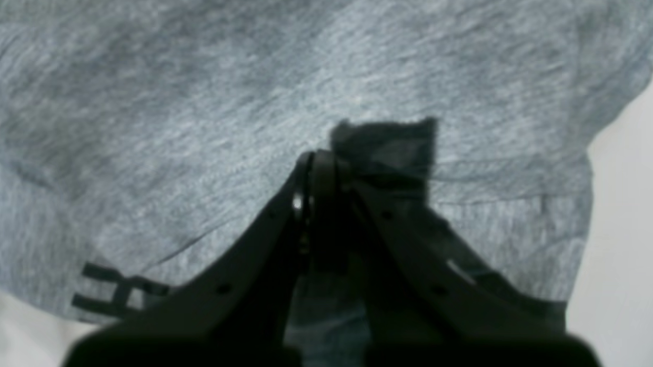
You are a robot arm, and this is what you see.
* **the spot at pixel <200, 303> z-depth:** 6 cm
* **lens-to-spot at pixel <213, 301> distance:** 6 cm
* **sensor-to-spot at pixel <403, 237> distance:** 7 cm
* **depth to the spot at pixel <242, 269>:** 6 cm
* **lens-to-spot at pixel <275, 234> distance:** 8 cm
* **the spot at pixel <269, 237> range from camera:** 7 cm
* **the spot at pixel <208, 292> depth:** 6 cm
